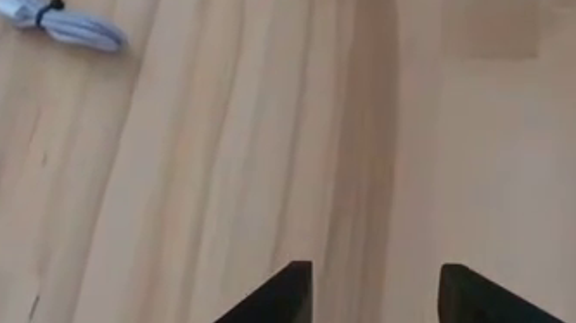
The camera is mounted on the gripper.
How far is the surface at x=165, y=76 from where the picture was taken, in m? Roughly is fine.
About 0.31 m.
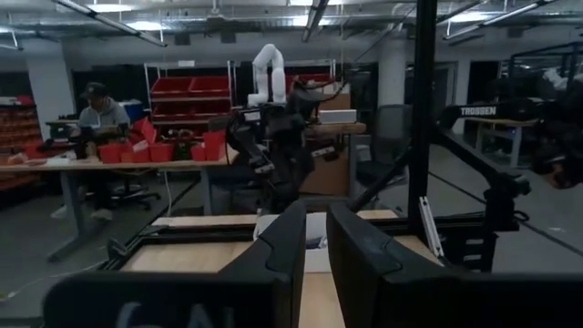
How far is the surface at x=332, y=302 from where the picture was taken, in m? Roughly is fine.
About 0.54 m.
